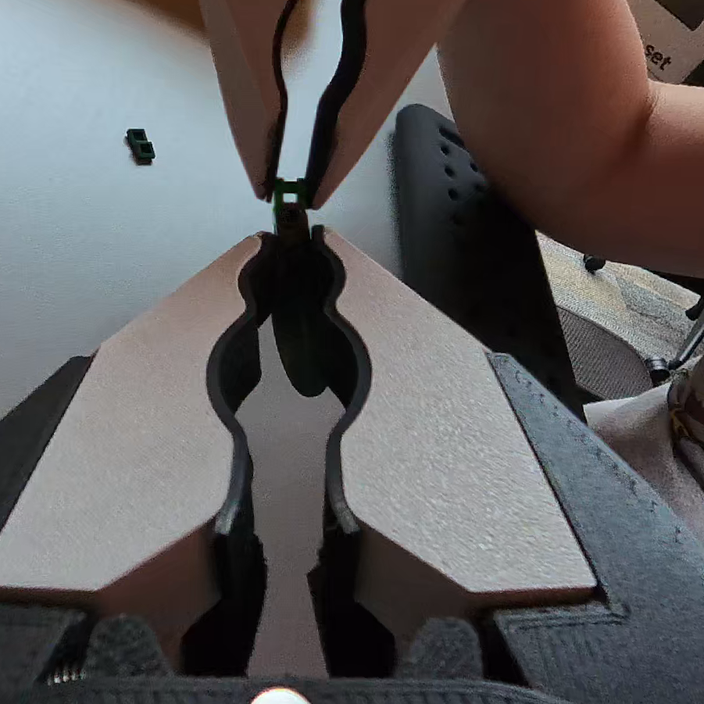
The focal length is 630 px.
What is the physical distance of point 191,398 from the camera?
87 mm

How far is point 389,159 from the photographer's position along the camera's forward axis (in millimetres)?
387

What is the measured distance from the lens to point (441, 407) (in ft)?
0.289

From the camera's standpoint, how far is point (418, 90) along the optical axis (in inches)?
17.89

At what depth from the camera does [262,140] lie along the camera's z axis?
0.471 ft

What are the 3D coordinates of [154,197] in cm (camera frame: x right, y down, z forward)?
(-8.9, -7.0, 26.7)

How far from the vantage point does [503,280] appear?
0.345m

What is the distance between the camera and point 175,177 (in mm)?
279

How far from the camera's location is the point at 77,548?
0.225 ft

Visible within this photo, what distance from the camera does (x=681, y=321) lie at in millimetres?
2218
